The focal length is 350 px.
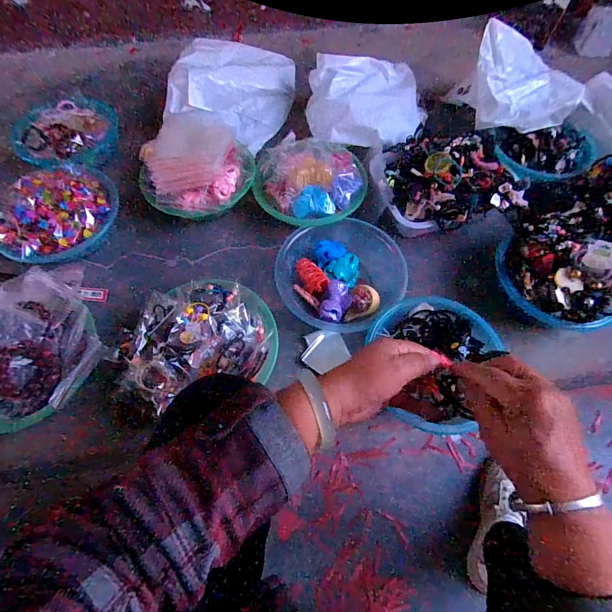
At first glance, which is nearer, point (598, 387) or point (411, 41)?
point (598, 387)

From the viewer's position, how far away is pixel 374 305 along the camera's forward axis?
2.181 feet

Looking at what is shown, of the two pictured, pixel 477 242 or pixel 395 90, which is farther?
pixel 395 90

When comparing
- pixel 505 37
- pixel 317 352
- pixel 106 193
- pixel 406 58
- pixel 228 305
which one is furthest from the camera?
pixel 406 58

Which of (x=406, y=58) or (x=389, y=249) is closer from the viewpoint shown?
(x=389, y=249)

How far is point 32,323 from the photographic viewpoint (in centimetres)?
57.5

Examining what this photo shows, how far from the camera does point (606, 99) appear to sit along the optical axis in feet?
2.62

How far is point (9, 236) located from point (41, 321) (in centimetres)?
23.8

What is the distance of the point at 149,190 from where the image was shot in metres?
0.71

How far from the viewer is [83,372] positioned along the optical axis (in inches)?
22.15

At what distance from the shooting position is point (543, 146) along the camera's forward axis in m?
0.82

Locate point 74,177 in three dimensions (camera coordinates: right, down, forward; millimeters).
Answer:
(-470, -261, 720)

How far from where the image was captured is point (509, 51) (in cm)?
80.8

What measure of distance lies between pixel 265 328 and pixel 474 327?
0.35m

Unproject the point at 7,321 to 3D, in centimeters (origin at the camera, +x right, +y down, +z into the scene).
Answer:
(-47.5, 2.5, 56.4)

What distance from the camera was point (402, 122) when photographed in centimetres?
84.2

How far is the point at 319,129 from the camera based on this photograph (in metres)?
0.85

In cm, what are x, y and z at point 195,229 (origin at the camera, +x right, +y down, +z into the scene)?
(-23.1, -16.0, 74.3)

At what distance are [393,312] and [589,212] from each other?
425 millimetres

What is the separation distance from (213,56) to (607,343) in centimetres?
115.0

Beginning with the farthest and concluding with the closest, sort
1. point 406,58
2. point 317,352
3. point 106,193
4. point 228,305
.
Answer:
1. point 406,58
2. point 106,193
3. point 317,352
4. point 228,305

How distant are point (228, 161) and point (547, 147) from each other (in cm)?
72.6

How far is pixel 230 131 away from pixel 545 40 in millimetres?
1154
